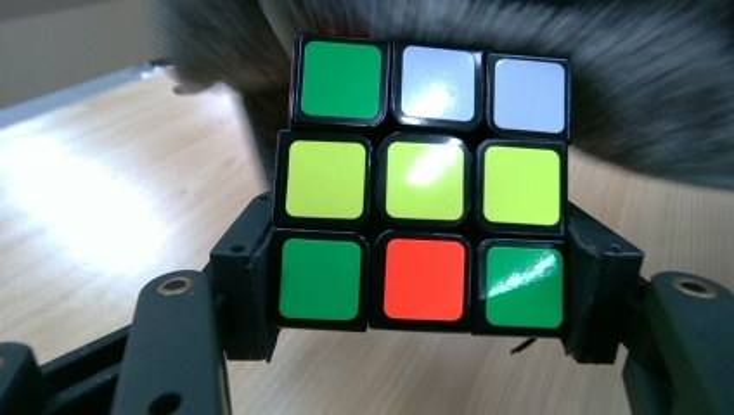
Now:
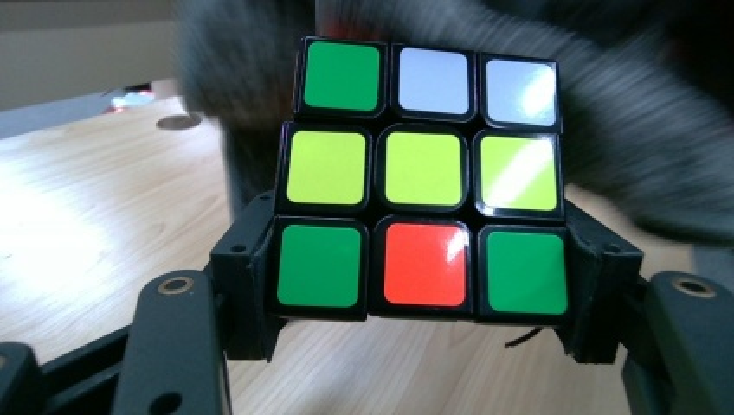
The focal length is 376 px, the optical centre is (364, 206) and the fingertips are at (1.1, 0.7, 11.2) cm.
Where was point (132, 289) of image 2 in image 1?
[157, 256]
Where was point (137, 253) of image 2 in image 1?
[160, 220]
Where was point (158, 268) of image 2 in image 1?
[181, 234]
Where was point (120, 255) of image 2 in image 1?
[144, 222]
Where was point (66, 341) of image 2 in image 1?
[97, 309]
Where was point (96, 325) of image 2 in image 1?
[123, 294]
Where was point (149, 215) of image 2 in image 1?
[170, 181]
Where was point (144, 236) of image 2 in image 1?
[166, 202]
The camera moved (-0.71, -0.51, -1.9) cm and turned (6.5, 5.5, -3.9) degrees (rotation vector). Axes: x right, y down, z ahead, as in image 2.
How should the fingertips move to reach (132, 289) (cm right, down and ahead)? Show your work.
In image 1: (157, 256)
Lens distortion: small
Corrected for the turn = (157, 256) rotated by (-6.5, -5.5, 3.9) degrees = (97, 288)
Parallax in x = 97 - 132 = -35 px
Pixels from centre = 97 - 364 = -267 px
Depth = (focal length * move right - pixels from centre * move ahead) / parallax = (376 * (-0.71) - (-267) * (-1.9)) / (-35) = (-266.96 - 507.3) / (-35) = -774.26 / (-35) = 22.1 cm
Right of the camera ~ -13.8 cm
Down from the camera ~ 4.9 cm
From the fingertips = (right, down, depth) - fingertips = (-13.8, 4.9, 22.1) - (1.1, 0.7, 11.2) = (-14.9, 4.2, 10.9) cm
Between the fingers? no
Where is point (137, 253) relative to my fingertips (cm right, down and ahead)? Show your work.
In image 1: (160, 220)
Lens distortion: small
Corrected for the turn = (160, 220) rotated by (-6.5, -5.5, 3.9) degrees = (106, 249)
Parallax in x = 106 - 137 = -31 px
Pixels from centre = 106 - 364 = -258 px
Depth = (focal length * move right - pixels from centre * move ahead) / parallax = (376 * (-0.71) - (-258) * (-1.9)) / (-31) = (-266.96 - 490.2) / (-31) = -757.16 / (-31) = 24.4 cm
Right of the camera ~ -14.9 cm
Down from the camera ~ 3.1 cm
From the fingertips = (right, down, depth) - fingertips = (-14.9, 3.1, 24.4) - (1.1, 0.7, 11.2) = (-16.0, 2.4, 13.2) cm
Between the fingers? no
